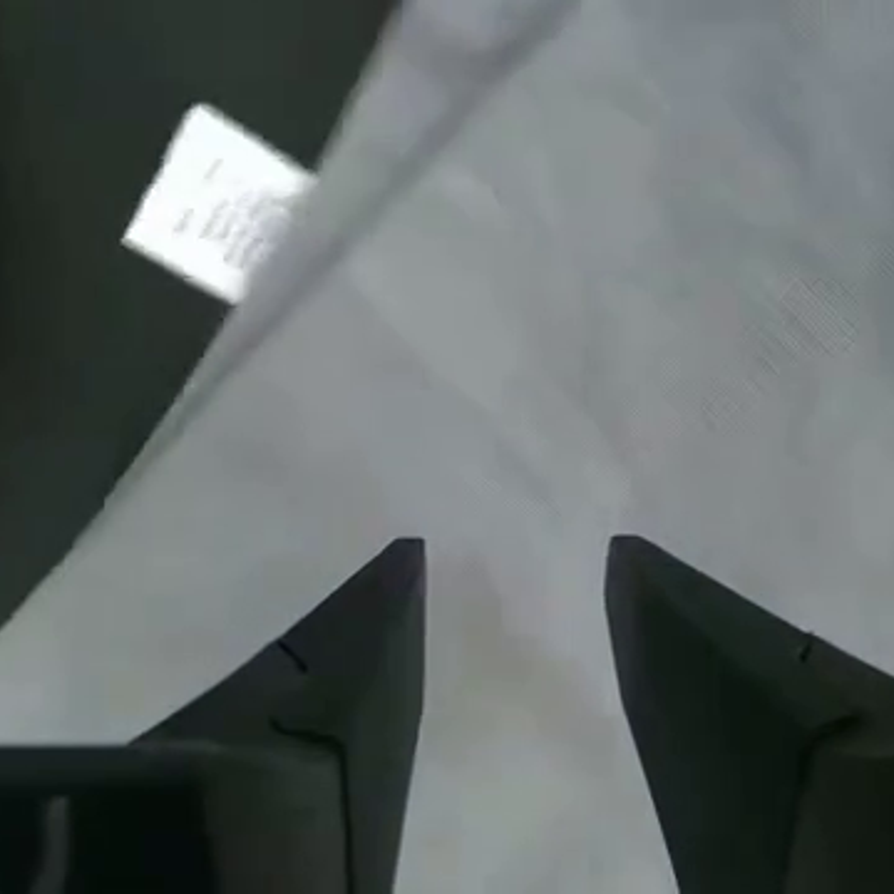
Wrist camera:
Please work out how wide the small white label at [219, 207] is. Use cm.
Somewhere near 2.4 centimetres.
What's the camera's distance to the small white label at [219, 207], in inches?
Close to 5.5 inches.
